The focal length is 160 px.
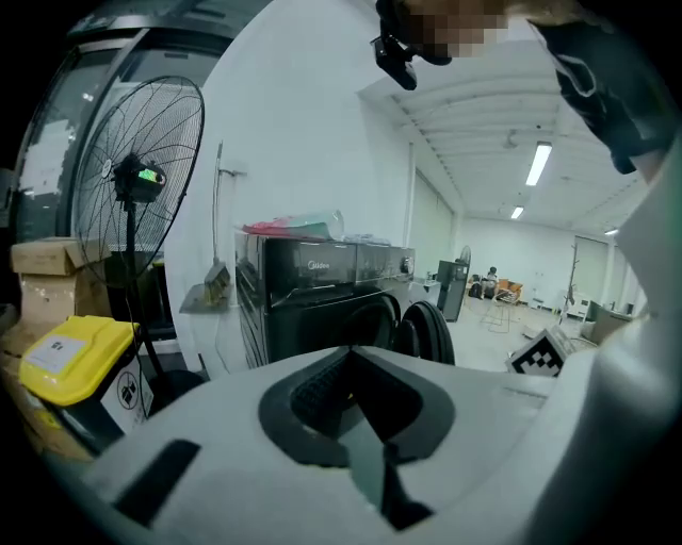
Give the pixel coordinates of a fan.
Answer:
[137,180]

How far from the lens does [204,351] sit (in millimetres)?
697

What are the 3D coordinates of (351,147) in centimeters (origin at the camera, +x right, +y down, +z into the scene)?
(5.9, -105.4, 118.2)

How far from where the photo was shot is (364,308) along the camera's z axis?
429 millimetres

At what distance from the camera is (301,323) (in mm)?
306

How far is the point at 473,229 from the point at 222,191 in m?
6.347

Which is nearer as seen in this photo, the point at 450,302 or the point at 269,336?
the point at 269,336

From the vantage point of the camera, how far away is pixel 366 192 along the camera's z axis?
1.404 meters

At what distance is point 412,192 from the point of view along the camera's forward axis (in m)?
1.965

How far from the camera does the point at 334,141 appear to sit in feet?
3.487

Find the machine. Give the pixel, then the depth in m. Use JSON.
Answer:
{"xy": [320, 287], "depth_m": 0.322}

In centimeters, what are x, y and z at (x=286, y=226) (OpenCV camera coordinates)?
(-13.0, -9.9, 34.2)

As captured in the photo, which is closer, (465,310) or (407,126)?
(407,126)

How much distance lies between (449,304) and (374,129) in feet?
9.123

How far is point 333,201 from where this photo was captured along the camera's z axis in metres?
1.182

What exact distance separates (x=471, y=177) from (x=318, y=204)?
11.466 ft

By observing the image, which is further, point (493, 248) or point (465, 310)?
point (493, 248)

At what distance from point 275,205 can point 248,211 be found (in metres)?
0.166

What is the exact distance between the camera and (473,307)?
325.1cm
